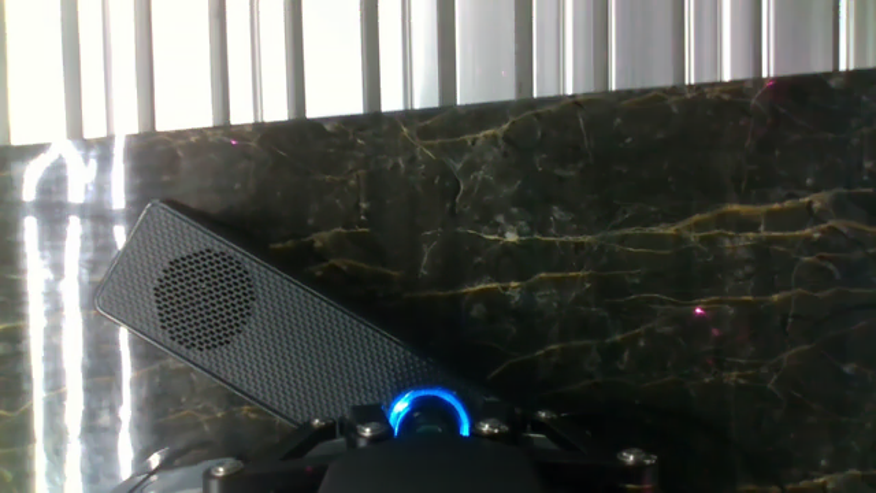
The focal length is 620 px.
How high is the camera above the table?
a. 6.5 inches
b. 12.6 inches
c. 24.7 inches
b
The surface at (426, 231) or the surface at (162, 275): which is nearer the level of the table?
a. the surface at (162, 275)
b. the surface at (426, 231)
b
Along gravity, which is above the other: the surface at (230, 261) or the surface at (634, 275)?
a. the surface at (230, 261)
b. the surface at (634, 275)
a
